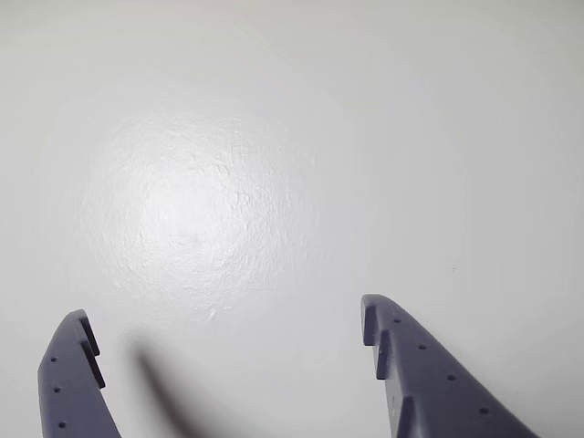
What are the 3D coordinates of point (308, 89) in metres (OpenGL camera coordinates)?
(-0.007, 0.045, -0.175)

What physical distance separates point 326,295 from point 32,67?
0.542ft

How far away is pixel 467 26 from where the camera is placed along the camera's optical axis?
18.6 centimetres

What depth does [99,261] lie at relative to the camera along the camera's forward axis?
0.156 meters

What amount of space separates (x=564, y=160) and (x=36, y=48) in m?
0.234

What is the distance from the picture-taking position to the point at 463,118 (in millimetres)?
173

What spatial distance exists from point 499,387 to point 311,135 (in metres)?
0.106

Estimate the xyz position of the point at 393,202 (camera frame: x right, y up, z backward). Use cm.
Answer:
(2.1, 0.5, -16.4)

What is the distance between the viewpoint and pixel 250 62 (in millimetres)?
178

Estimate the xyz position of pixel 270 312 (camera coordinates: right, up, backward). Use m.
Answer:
(-0.018, -0.030, -0.153)

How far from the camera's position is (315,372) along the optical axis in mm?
148

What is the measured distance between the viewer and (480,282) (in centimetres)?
15.6

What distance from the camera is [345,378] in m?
0.147

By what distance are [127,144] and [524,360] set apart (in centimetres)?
15.9

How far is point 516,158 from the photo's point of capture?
16.9cm

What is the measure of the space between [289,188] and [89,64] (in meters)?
0.105

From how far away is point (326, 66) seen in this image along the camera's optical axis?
0.178m

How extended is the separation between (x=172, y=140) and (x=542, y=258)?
0.446ft
